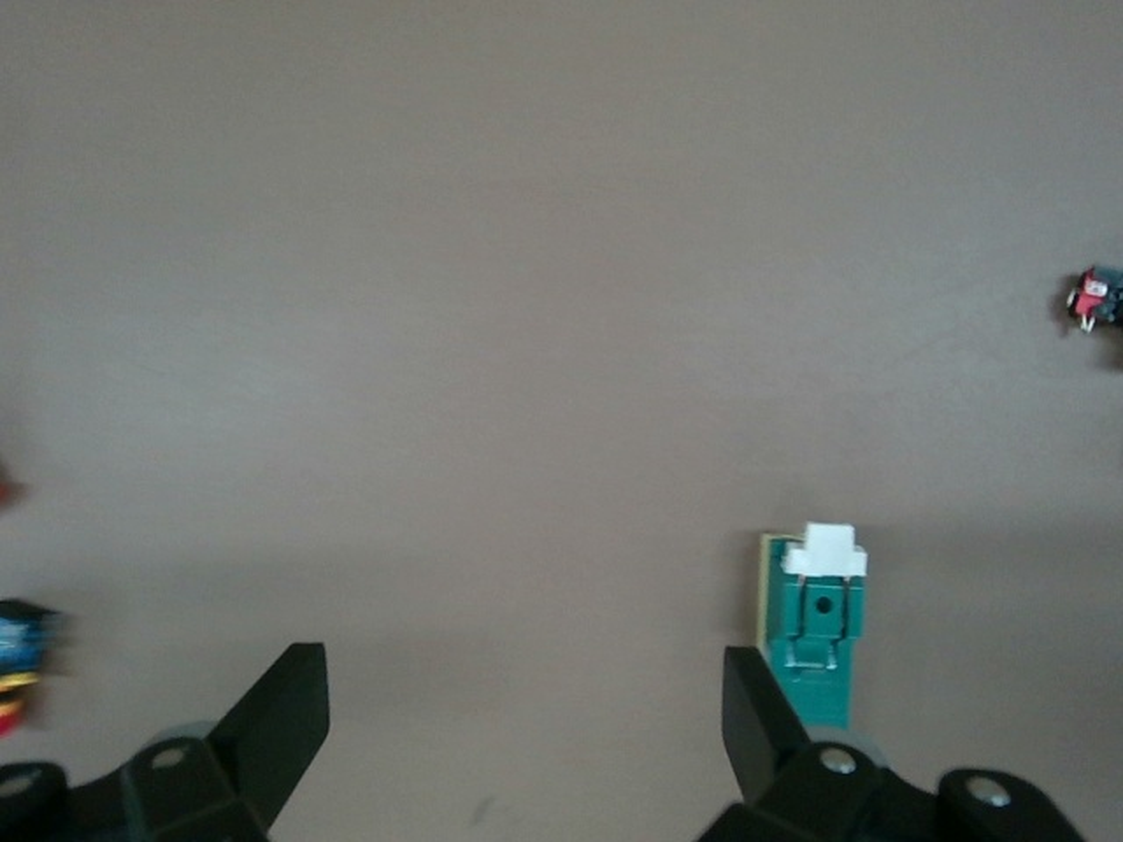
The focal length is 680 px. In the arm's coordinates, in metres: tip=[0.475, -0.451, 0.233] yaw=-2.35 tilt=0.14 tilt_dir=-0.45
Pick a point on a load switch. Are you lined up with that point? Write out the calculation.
Load switch: at (818, 632)
Going straight down, the gripper lands at: (570, 551)
Error right in the picture ≈ 0.130 m
Error up in the picture ≈ -0.038 m
Picture right, in the arm's axes = (cos(yaw), sin(yaw)) = (cos(-2.35), sin(-2.35)) = (-0.703, -0.711)
Picture up, in the arm's axes = (-sin(yaw), cos(yaw)) = (0.711, -0.703)
Move = error right * picture right + error up * picture up = 0.130 * (-0.703, -0.711) + (-0.038) * (0.711, -0.703) = (-0.118, -0.066) m
Goal = tip + move = (0.475, -0.451) + (-0.118, -0.066) = (0.357, -0.517) m
Length of the move = sqrt((-0.118)^2 + (-0.066)^2) = 0.135 m
Lined up (within 0.02 m)? 0.135 >= 0.02, so no
